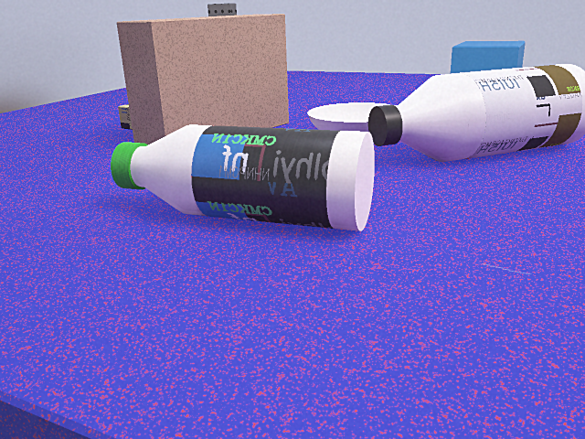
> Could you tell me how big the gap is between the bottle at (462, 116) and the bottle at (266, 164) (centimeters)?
7.6
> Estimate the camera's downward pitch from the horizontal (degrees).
22
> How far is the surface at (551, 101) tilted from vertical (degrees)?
19
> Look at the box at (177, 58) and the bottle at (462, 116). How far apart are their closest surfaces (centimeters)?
15.7
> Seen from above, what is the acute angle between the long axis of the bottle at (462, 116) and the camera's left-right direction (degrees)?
20
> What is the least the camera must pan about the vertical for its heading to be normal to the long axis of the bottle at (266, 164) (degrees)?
19
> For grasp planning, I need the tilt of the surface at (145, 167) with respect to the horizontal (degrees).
75
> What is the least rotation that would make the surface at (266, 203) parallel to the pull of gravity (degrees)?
16
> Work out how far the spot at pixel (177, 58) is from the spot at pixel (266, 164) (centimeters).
21.4
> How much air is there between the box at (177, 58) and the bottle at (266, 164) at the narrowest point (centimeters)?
10.5
